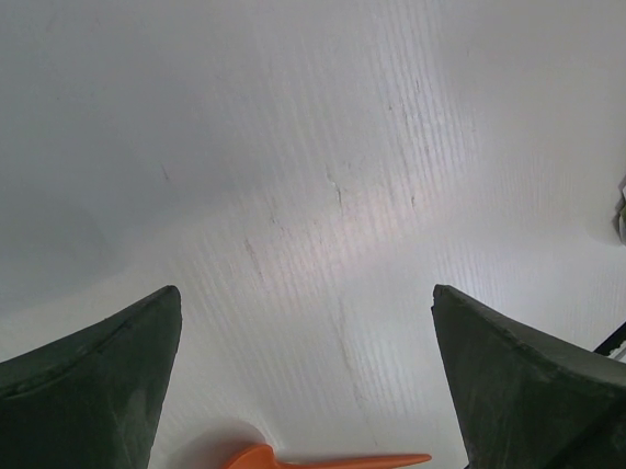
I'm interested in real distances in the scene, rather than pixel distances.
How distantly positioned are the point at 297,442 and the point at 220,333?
0.287 feet

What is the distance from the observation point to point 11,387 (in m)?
0.07

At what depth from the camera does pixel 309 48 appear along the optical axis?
0.567 feet

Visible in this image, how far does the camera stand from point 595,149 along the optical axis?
0.958 ft

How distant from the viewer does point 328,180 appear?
7.65 inches

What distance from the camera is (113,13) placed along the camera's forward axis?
13.8 cm

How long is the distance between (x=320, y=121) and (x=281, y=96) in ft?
0.07

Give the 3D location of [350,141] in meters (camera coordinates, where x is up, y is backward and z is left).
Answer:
(0.042, -0.194, -0.017)

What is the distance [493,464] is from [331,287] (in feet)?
0.40

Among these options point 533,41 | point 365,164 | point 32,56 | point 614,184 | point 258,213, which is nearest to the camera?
point 32,56

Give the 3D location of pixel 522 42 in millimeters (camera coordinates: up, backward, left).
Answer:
(103, -230, -113)

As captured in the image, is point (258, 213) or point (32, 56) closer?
point (32, 56)

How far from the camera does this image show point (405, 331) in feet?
0.81

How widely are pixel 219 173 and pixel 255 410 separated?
0.12 m

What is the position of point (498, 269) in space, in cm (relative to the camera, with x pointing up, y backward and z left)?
(-2.2, -27.5, -12.0)

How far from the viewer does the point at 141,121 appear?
5.91 inches

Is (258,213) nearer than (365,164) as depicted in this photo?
Yes

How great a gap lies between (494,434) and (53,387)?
0.10 metres

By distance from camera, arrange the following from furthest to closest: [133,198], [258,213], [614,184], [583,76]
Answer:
[614,184], [583,76], [258,213], [133,198]

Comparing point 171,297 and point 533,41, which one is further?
point 533,41

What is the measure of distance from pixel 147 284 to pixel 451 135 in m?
0.16

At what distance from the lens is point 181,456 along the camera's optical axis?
0.20m

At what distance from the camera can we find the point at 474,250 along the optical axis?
0.26 meters
